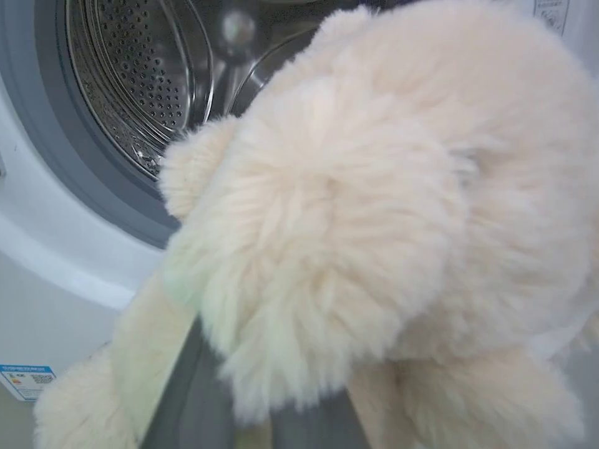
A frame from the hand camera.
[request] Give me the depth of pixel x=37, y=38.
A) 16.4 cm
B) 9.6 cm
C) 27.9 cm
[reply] A) 16.4 cm
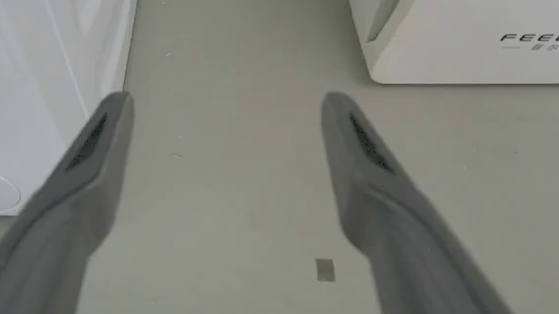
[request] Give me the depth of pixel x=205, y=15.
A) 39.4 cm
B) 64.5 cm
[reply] B) 64.5 cm
